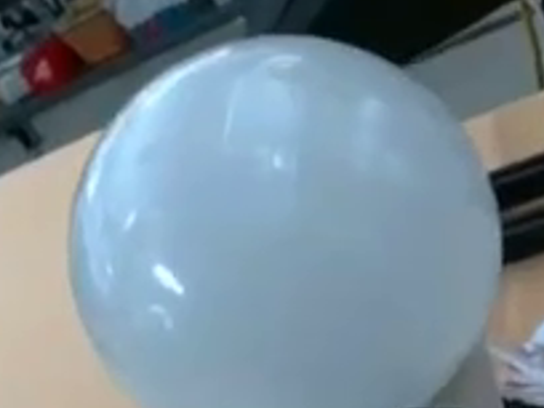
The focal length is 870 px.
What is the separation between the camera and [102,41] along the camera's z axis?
258.2cm

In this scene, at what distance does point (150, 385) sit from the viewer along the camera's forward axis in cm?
11.5

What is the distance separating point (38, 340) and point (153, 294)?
0.64 metres

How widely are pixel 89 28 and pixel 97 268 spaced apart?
2552 millimetres

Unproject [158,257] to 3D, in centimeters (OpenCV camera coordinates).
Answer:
(-1.4, 0.7, 11.1)

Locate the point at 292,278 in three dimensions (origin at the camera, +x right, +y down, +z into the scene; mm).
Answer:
(3, 9, 108)

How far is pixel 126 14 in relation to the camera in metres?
2.52

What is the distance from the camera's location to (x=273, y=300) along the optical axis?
0.11 meters

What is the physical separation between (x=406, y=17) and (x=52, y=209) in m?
0.82

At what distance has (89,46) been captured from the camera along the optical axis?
259.7cm

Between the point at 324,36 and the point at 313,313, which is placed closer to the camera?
the point at 313,313

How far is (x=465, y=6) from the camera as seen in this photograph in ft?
0.49

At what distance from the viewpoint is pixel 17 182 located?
3.411 feet

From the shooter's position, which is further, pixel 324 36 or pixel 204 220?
pixel 324 36

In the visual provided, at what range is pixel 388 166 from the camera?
0.367 feet

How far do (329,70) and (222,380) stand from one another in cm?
4.4

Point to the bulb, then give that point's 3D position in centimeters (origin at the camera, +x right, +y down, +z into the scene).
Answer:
(286, 249), at (0.2, 0.6, 10.8)

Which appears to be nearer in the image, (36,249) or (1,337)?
(1,337)
